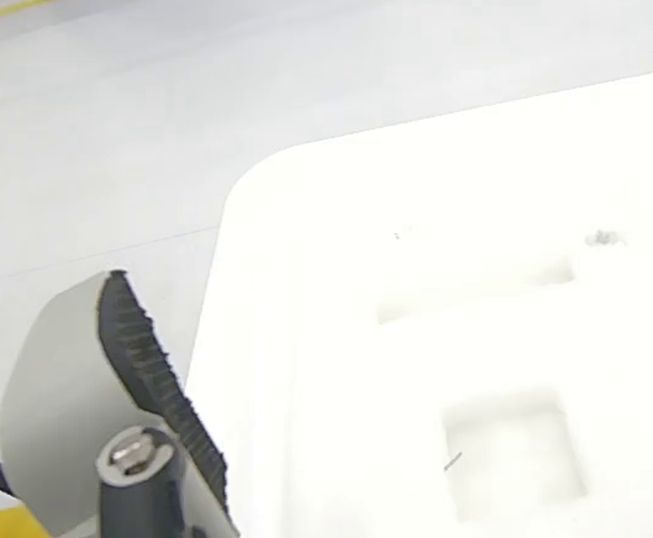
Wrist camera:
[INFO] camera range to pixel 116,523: 84 mm
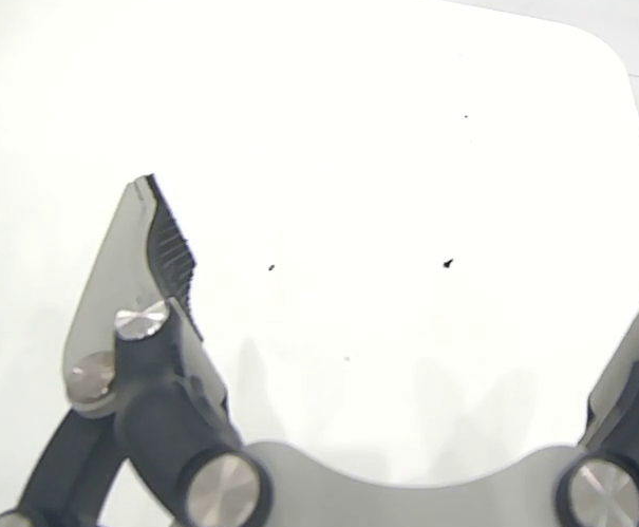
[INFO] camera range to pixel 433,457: 234 mm
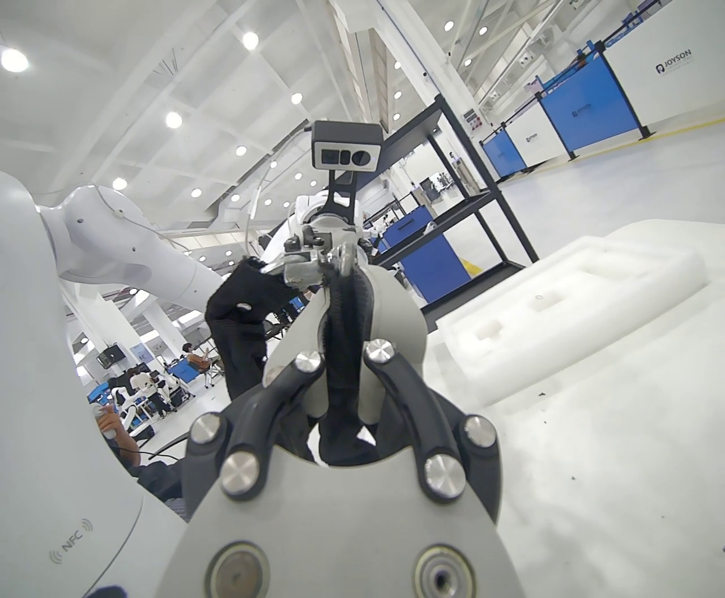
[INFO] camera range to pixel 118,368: 4299 mm
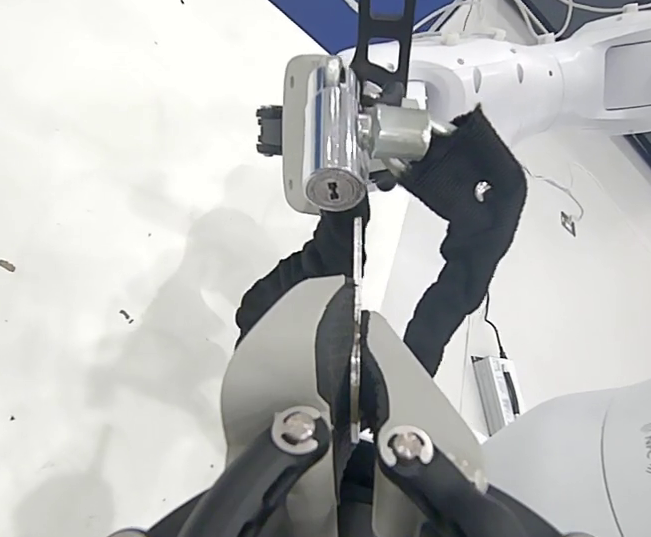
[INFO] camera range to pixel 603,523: 310 mm
